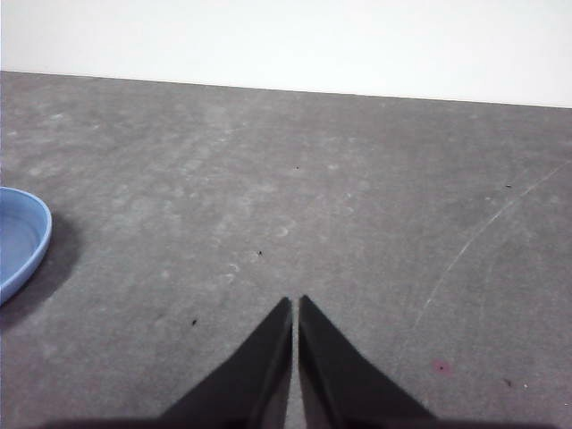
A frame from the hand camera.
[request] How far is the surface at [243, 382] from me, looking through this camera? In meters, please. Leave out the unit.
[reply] 0.077
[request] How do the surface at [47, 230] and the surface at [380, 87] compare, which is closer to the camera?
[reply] surface at [47, 230]
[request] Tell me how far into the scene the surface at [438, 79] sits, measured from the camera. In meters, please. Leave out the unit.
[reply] 0.645
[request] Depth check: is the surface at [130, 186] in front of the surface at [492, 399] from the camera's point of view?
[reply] nope
